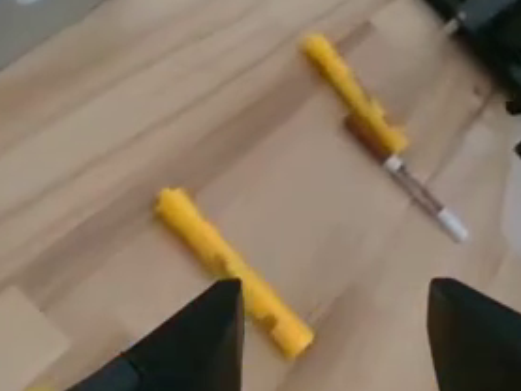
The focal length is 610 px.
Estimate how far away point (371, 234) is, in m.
0.441
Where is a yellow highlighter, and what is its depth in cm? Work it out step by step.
Location: (315, 46)
Opposite edges: (307, 36), (401, 151)
Apparent span = √((401 − 307)² + (151 − 36)²) = 149 px
Physical span ≈ 12.2 cm
Depth = focal length × physical span / apparent span = 610 × 12.2 / 149 = 49.9 cm
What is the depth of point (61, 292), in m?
0.305
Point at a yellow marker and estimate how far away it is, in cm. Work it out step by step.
Location: (177, 209)
Opposite edges: (160, 192), (304, 349)
Apparent span = √((304 − 160)² + (349 − 192)²) = 213 px
Physical span ≈ 12.1 cm
Depth = focal length × physical span / apparent span = 610 × 12.1 / 213 = 34.7 cm
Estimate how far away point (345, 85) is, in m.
0.493
